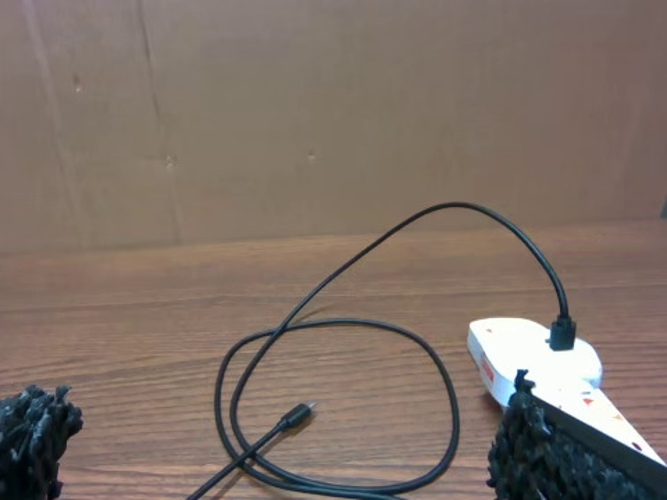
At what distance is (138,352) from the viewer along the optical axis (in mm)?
406

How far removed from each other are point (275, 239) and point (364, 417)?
343 millimetres

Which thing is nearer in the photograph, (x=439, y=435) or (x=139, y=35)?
(x=439, y=435)

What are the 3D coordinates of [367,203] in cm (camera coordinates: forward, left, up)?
(62.1, -4.4, 6.3)

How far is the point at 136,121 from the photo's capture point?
1.833ft

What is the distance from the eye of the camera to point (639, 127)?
0.598 metres

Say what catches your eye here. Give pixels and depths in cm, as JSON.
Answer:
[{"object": "brown cardboard wall", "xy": [260, 113], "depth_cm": 56.4}]

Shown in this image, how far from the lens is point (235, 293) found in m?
0.498

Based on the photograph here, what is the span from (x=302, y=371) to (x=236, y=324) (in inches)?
3.89

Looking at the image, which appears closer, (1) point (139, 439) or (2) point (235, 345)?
(1) point (139, 439)

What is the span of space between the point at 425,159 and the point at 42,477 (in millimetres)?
571

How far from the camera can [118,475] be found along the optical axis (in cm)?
28.6

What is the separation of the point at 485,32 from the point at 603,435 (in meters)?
0.559

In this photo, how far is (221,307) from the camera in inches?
18.67

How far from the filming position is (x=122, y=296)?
1.634ft

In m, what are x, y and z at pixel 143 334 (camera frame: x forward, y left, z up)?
(0.432, 0.189, -0.084)

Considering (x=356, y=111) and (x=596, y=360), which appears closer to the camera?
(x=596, y=360)

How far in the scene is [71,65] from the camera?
0.526 metres
